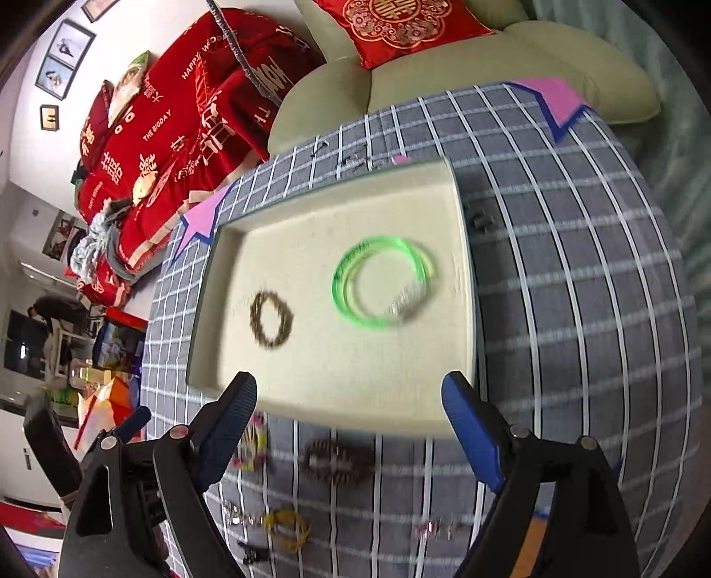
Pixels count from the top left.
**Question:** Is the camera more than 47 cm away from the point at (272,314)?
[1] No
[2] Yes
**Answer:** 1

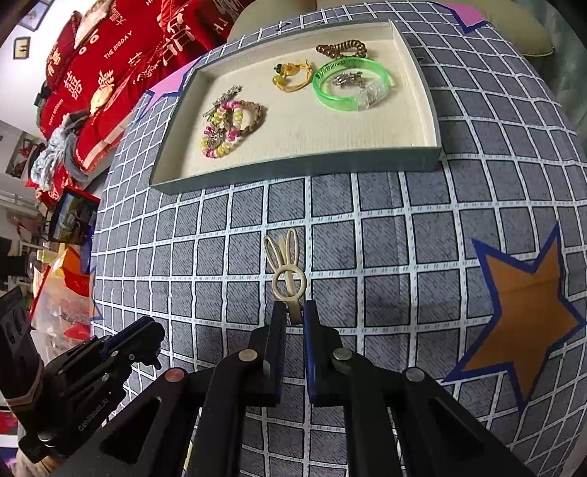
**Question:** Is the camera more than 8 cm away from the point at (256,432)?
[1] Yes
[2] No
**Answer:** 1

